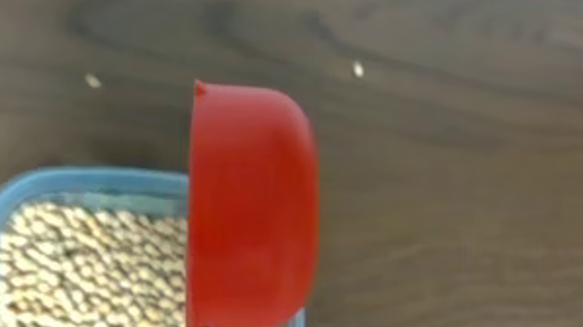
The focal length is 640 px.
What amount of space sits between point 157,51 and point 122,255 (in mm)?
155

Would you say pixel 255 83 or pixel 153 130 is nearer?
pixel 153 130

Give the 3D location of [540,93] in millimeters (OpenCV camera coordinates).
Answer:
(192, -54, 542)

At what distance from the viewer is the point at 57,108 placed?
37.1 cm

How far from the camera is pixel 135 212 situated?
1.049 ft

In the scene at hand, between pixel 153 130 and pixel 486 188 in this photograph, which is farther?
pixel 486 188

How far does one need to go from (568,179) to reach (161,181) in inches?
13.59

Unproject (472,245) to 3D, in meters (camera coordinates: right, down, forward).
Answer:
(0.124, 0.058, 0.466)

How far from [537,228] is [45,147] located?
13.92 inches

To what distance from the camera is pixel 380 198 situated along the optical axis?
0.446 metres

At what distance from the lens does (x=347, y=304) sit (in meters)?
0.410

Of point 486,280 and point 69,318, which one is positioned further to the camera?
point 486,280

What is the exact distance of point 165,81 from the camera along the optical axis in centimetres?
40.7

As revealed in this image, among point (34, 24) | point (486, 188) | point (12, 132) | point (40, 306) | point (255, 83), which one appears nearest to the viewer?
point (40, 306)

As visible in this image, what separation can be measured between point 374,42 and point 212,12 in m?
0.125

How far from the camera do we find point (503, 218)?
1.592 feet

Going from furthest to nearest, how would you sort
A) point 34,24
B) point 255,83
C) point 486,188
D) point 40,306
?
point 486,188
point 255,83
point 34,24
point 40,306

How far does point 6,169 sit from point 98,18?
0.118m

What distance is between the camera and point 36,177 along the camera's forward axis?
0.929ft

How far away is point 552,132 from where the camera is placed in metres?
0.532

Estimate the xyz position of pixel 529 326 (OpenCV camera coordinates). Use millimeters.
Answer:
(163, 114, 464)

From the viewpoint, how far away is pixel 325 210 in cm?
42.6

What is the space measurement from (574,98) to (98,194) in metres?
0.409
